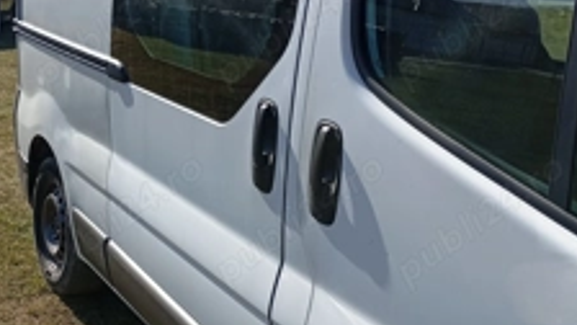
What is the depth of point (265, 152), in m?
1.746
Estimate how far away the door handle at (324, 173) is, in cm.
157.5
